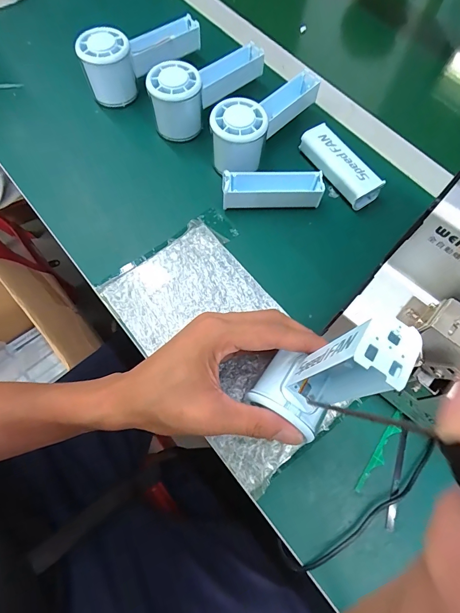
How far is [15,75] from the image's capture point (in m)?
0.427

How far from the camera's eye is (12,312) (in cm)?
84.8

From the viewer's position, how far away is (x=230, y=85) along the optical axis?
1.333ft

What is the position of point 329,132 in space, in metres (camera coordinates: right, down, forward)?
(0.110, -0.193, 0.377)

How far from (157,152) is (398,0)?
3.958ft

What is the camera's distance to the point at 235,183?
1.145 feet

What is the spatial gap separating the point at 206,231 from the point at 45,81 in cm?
30.2

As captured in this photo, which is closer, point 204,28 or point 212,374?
point 212,374

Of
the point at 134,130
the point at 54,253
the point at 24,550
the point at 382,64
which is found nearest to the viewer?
the point at 24,550

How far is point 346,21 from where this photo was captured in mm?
1253

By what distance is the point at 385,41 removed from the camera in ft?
4.213

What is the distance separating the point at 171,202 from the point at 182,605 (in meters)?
0.601

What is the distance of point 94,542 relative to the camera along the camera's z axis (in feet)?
1.204

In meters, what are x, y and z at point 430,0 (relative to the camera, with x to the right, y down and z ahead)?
(0.661, -1.010, 1.125)

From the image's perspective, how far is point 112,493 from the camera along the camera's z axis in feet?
1.379

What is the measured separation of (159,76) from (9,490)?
473mm

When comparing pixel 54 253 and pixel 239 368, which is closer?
pixel 239 368

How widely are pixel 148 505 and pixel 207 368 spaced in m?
0.295

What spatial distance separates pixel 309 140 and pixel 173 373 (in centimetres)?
30.3

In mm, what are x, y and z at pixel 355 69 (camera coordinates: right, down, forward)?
(526, -995, 1434)

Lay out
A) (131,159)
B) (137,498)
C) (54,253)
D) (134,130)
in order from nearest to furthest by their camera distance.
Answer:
(137,498)
(134,130)
(131,159)
(54,253)

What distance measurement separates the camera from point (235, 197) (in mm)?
348
